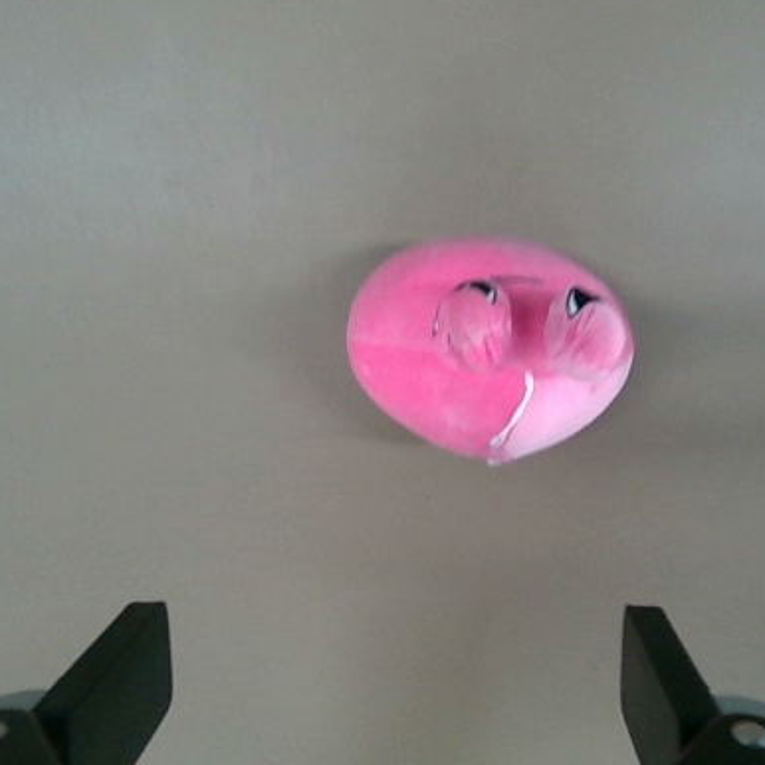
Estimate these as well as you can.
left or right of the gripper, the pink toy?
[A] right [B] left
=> A
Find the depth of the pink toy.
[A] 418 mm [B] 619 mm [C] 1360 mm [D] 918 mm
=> A
